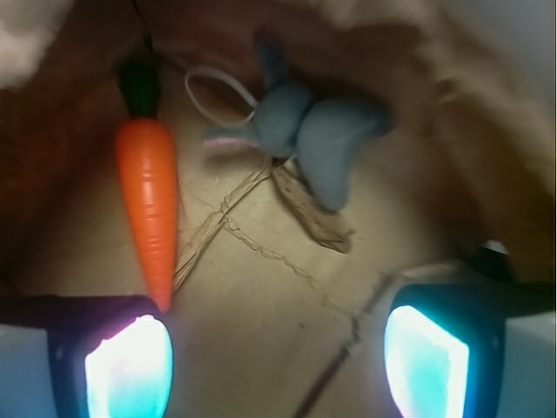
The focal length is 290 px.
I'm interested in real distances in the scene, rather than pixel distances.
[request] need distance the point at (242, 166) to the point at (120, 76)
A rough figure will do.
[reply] 9 centimeters.
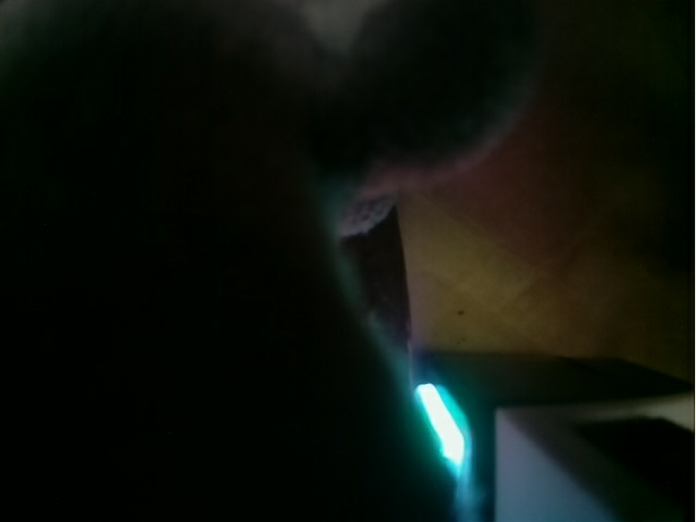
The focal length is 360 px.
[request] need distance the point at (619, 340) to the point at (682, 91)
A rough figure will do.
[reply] 6 centimeters.
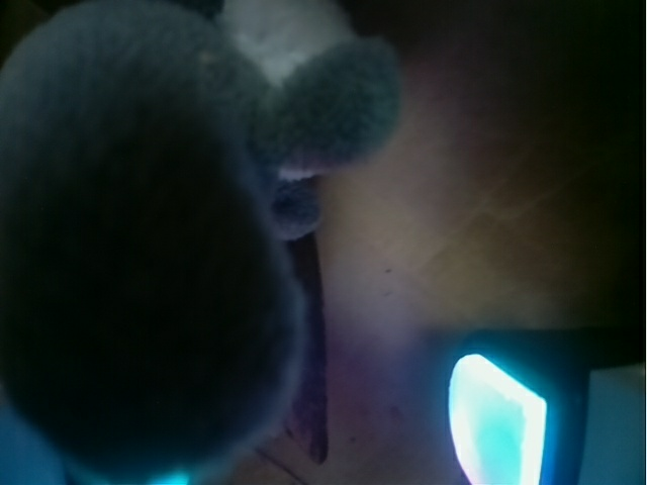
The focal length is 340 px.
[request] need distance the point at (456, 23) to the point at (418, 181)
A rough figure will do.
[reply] 4 centimeters.
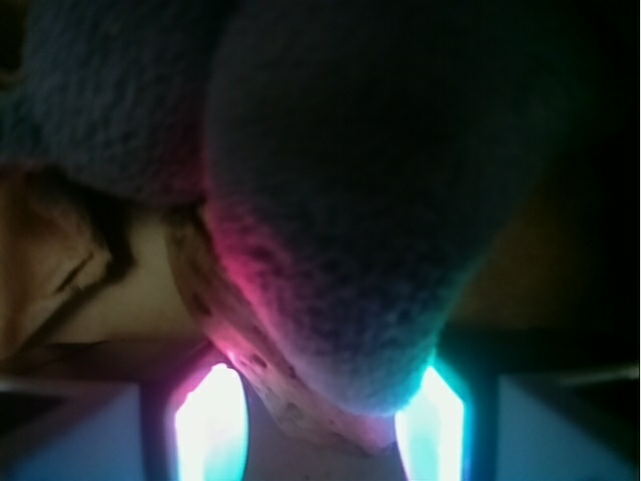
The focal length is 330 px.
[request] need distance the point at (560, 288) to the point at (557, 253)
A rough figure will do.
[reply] 1 centimeter.
